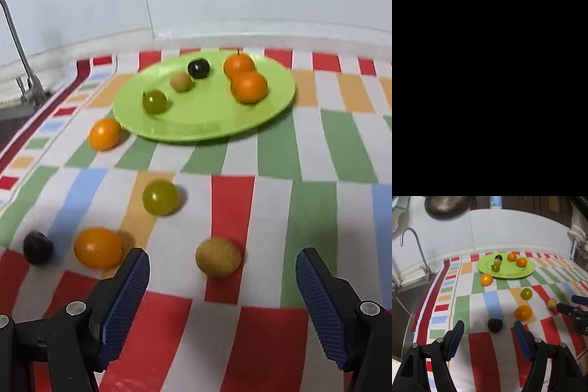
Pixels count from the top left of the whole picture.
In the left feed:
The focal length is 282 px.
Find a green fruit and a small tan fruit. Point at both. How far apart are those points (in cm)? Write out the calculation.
Green fruit: at (160, 196), depth ≈ 20.5 cm
Small tan fruit: at (218, 256), depth ≈ 16.5 cm
Offset across the image ≈ 5.5 cm
Depth offset = 20.5 − 16.5 = 4.0 cm
Straight-line distance = √(offset across the image² + depth offset²) = √(5.5² + 4.0²) = 6.8 cm
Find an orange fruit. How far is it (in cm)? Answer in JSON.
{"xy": [98, 247], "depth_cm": 17.1}
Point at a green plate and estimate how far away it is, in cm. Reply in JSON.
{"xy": [209, 130], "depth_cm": 26.0}
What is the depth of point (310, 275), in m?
0.097
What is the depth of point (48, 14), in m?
0.395
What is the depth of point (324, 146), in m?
0.256
